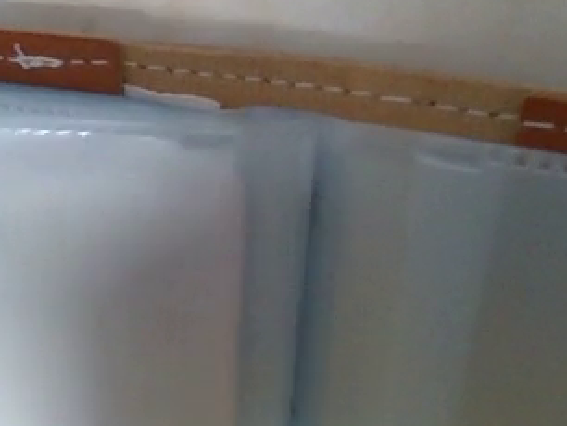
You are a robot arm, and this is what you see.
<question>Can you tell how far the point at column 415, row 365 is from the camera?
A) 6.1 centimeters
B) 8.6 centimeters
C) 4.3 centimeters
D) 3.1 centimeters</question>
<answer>B)</answer>
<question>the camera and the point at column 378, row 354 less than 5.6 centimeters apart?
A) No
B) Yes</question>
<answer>A)</answer>
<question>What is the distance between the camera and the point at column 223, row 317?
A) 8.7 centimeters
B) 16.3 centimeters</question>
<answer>A)</answer>
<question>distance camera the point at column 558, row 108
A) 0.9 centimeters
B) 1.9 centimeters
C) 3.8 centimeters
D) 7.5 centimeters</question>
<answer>D)</answer>
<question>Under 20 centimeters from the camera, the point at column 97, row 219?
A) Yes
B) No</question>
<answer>A)</answer>
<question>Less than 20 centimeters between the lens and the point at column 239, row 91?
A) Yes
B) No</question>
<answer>A)</answer>
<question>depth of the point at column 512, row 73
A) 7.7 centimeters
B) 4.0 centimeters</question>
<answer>A)</answer>
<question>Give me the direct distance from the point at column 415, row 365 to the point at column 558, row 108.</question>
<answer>3.2 centimeters.</answer>
